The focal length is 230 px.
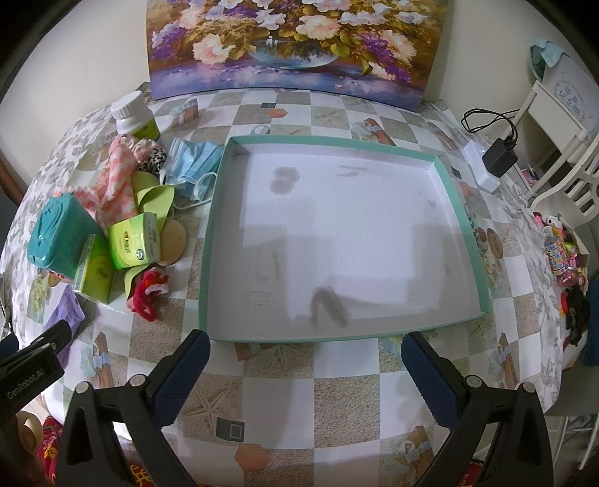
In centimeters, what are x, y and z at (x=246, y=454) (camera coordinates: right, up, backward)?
(-4.8, -16.2, -14.2)

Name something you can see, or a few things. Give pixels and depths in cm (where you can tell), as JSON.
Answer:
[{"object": "flower painting", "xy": [292, 48]}, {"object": "shallow green-rimmed white tray", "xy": [219, 209], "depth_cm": 22.0}, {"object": "charger", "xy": [494, 161]}, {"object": "scrunchie", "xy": [149, 290], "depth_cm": 17.4}]

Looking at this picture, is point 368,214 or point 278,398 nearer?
point 278,398

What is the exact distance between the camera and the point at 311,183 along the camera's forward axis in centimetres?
25.6

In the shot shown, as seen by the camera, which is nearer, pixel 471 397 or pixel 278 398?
pixel 471 397

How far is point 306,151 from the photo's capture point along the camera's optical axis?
27.1 cm

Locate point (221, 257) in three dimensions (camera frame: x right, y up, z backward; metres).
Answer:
(-0.080, 0.006, -0.213)

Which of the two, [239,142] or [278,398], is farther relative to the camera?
[239,142]

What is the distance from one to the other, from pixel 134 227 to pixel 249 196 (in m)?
0.127

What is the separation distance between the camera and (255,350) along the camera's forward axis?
18.6cm

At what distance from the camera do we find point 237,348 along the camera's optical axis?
0.607 feet

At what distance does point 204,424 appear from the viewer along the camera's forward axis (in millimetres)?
150

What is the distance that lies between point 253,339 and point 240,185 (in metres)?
0.170

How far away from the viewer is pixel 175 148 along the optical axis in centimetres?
22.8

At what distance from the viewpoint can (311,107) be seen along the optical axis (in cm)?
32.7

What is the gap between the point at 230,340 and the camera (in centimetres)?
16.9

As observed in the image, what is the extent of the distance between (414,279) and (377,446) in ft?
0.569

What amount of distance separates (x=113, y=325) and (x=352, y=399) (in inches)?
9.79
